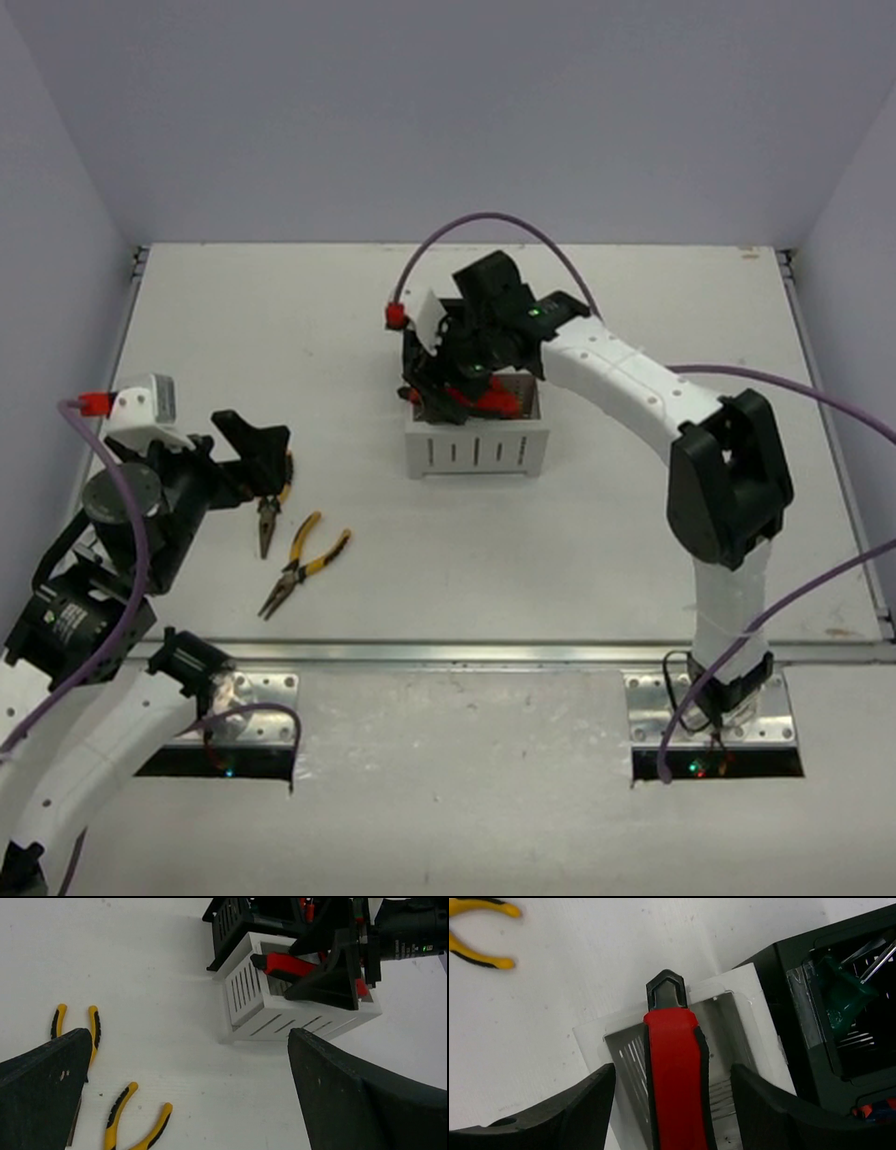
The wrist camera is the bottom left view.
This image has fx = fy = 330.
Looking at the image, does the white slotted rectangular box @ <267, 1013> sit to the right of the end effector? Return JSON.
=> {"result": true}
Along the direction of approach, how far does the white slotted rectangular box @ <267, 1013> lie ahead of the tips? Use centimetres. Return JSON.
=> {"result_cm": 14.8}
